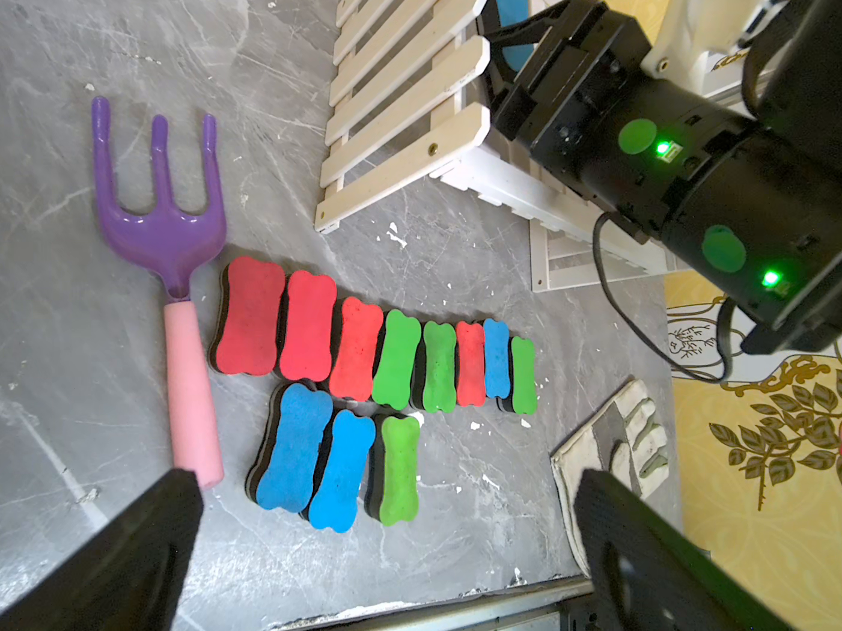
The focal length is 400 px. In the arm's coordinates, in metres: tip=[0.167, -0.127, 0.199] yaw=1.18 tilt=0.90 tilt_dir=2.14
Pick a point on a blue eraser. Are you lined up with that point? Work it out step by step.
Blue eraser: pixel (333, 509)
Going straight down, the gripper lands at: (203, 418)
Offset right in the picture ≈ 0.091 m
Offset up in the picture ≈ -0.063 m
Picture right, in the arm's axes = (cos(yaw), sin(yaw)) = (cos(1.18), sin(1.18)) = (0.381, 0.925)
Picture up, in the arm's axes = (-sin(yaw), cos(yaw)) = (-0.925, 0.381)
Move = offset right · picture right + offset up · picture up = 0.091 · (0.381, 0.925) + (-0.063) · (-0.925, 0.381) = (0.093, 0.060) m
Goal = tip + move = (0.167, -0.127) + (0.093, 0.060) = (0.260, -0.067) m
Distance to move = √(0.093² + 0.060²) = 0.111 m
Lined up (within 0.02 m)? 0.111 ≥ 0.02, so no
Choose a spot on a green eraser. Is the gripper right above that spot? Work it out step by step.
Green eraser: pixel (401, 327)
Going straight down, the gripper lands at: (203, 418)
Offset right in the picture ≈ 0.151 m
Offset up in the picture ≈ 0.057 m
Picture right, in the arm's axes = (cos(yaw), sin(yaw)) = (cos(1.18), sin(1.18)) = (0.381, 0.925)
Picture up, in the arm's axes = (-sin(yaw), cos(yaw)) = (-0.925, 0.381)
Move = offset right · picture right + offset up · picture up = 0.151 · (0.381, 0.925) + 0.057 · (-0.925, 0.381) = (0.005, 0.161) m
Goal = tip + move = (0.167, -0.127) + (0.005, 0.161) = (0.172, 0.034) m
Distance to move = √(0.005² + 0.161²) = 0.161 m
Lined up (within 0.02 m)? 0.161 ≥ 0.02, so no
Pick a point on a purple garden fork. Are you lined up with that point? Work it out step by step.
Purple garden fork: pixel (164, 239)
Going straight down, the gripper lands at: (203, 418)
Offset right in the picture ≈ -0.029 m
Offset up in the picture ≈ 0.100 m
Picture right, in the arm's axes = (cos(yaw), sin(yaw)) = (cos(1.18), sin(1.18)) = (0.381, 0.925)
Picture up, in the arm's axes = (-sin(yaw), cos(yaw)) = (-0.925, 0.381)
Move = offset right · picture right + offset up · picture up = -0.029 · (0.381, 0.925) + 0.100 · (-0.925, 0.381) = (-0.104, 0.011) m
Goal = tip + move = (0.167, -0.127) + (-0.104, 0.011) = (0.063, -0.116) m
Distance to move = √((-0.104)² + 0.011²) = 0.105 m
Lined up (within 0.02 m)? 0.105 ≥ 0.02, so no
